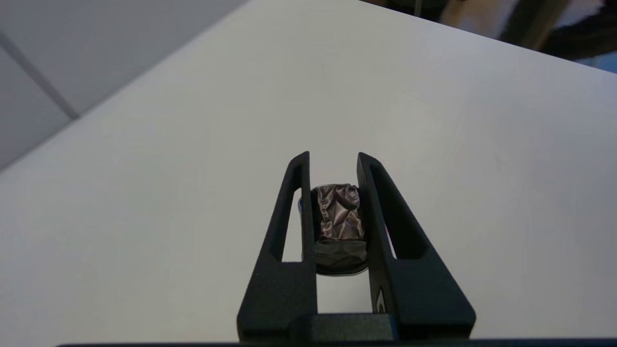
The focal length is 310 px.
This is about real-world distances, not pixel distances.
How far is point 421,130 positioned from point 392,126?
0.030 m

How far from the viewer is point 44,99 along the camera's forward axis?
0.320 metres

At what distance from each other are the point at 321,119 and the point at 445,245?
0.178 m

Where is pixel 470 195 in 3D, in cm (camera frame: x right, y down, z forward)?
(14.0, 1.6, 27.7)

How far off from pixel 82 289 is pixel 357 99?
316 mm

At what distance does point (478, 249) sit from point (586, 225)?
95 millimetres

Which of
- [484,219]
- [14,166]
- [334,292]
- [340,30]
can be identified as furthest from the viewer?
[340,30]

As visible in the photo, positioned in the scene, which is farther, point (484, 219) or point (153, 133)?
point (153, 133)

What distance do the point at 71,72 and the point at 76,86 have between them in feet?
0.054

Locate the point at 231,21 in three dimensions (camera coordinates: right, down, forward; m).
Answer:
(-0.125, -0.237, 0.470)

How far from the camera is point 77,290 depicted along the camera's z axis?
0.249 m

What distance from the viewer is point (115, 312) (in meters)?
0.238

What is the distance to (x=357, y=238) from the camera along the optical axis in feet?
0.322

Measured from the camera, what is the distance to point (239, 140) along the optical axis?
0.330 m

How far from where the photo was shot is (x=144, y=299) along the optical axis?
0.242m

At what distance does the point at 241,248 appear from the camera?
261 millimetres

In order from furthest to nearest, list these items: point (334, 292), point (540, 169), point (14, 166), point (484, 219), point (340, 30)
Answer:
point (340, 30), point (14, 166), point (540, 169), point (484, 219), point (334, 292)

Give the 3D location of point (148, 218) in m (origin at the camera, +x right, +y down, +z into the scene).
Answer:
(-0.151, 0.037, 0.283)

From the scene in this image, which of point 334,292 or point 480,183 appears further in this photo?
point 480,183

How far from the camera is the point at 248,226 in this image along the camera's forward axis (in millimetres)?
272

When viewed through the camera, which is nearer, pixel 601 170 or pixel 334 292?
pixel 334 292

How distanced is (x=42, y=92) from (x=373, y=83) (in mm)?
355

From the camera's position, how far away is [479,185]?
0.924ft
